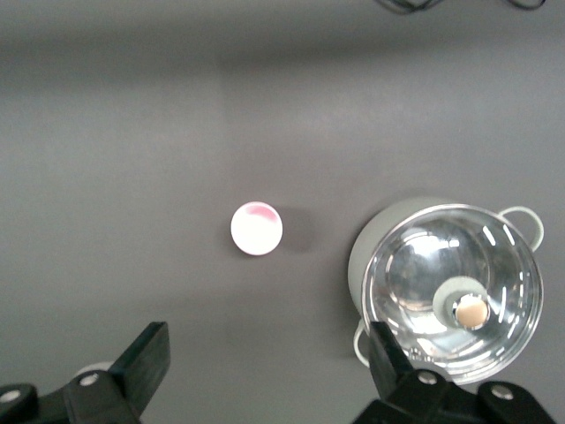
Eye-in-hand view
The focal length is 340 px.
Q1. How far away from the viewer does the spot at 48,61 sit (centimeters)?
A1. It's roughly 57.8 centimeters from the lens.

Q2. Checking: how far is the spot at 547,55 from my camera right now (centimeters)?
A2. Approximately 54.7 centimeters.

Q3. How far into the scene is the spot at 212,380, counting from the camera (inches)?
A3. It's about 24.0 inches away.

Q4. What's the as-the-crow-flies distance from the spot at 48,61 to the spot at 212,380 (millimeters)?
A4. approx 624 millimeters

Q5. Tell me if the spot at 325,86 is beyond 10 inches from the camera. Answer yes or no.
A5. Yes

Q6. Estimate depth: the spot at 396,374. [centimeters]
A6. 11.2 centimeters or so.

